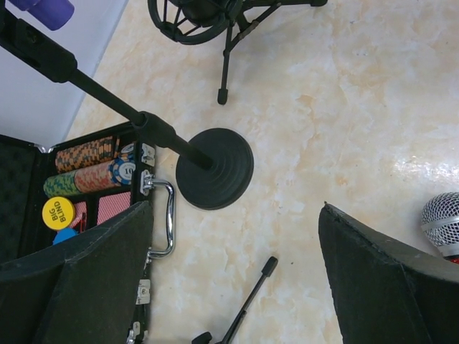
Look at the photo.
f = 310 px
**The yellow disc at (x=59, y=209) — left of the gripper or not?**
yes

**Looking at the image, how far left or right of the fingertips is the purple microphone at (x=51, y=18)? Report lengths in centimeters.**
12.5 cm to the left

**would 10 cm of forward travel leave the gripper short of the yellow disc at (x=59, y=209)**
yes

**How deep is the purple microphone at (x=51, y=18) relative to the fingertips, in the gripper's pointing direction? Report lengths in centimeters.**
13.5 cm

